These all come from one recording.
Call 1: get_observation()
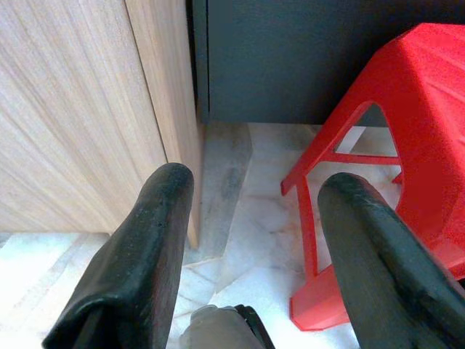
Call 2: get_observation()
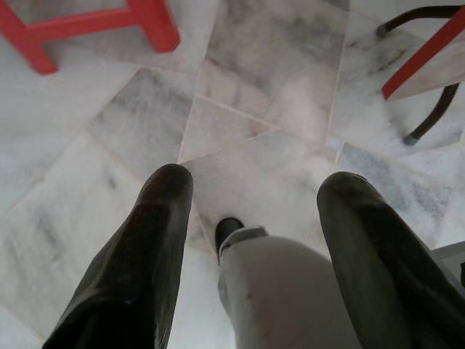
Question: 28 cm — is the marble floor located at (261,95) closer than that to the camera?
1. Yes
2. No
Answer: 2. No

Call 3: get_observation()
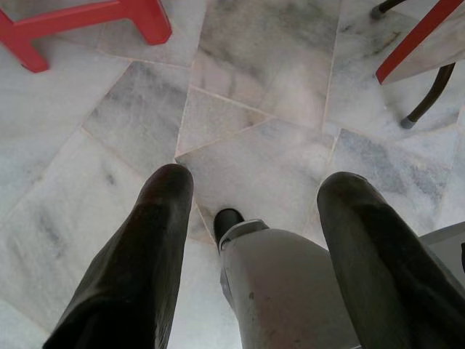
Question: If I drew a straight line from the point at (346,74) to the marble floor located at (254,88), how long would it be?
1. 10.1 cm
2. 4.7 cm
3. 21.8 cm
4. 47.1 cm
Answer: 3. 21.8 cm

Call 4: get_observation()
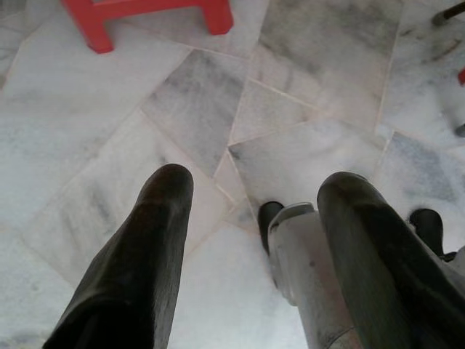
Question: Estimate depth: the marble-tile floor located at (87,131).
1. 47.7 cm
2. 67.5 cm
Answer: 2. 67.5 cm

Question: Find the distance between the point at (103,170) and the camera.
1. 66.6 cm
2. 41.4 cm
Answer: 1. 66.6 cm

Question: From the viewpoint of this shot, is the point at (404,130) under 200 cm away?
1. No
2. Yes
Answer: 2. Yes

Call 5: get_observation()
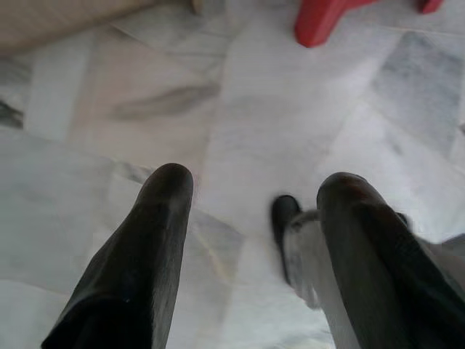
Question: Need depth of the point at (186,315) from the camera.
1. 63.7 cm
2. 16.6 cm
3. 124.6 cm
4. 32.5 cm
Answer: 1. 63.7 cm

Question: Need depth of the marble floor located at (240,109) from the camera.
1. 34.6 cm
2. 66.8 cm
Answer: 2. 66.8 cm

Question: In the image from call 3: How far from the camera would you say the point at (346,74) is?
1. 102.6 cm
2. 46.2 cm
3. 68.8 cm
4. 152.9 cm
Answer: 3. 68.8 cm

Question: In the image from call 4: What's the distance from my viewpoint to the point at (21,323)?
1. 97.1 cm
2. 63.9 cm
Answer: 2. 63.9 cm

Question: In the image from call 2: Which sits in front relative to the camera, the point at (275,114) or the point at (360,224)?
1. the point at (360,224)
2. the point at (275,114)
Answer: 1. the point at (360,224)

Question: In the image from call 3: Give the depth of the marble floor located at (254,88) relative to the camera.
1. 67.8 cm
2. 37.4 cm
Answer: 1. 67.8 cm

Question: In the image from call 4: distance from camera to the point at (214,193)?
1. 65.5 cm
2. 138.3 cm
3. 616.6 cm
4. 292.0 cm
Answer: 1. 65.5 cm

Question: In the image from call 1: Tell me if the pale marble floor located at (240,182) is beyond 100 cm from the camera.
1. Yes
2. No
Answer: 2. No

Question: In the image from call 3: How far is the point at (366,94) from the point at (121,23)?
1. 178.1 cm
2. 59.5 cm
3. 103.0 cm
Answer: 2. 59.5 cm

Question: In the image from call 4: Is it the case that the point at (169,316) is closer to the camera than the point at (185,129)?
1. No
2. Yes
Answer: 2. Yes

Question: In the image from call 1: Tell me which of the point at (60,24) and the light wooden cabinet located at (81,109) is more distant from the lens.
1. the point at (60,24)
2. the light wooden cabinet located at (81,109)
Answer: 2. the light wooden cabinet located at (81,109)

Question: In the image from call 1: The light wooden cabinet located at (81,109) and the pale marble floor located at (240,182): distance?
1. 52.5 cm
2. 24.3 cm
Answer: 1. 52.5 cm

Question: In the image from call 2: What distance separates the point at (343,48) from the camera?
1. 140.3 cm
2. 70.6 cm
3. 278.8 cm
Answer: 2. 70.6 cm

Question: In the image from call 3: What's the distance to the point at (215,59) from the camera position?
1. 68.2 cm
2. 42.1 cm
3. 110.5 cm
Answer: 1. 68.2 cm

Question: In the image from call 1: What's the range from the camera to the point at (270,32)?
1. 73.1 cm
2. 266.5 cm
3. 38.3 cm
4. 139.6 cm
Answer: 3. 38.3 cm

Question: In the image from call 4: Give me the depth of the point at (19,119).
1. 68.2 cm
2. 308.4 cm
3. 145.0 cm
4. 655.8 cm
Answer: 1. 68.2 cm

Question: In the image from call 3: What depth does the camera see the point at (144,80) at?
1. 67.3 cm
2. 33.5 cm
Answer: 1. 67.3 cm

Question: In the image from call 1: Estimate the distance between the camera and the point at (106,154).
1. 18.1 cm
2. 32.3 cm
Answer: 2. 32.3 cm

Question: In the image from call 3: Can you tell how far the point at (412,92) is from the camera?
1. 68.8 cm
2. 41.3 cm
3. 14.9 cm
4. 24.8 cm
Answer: 1. 68.8 cm

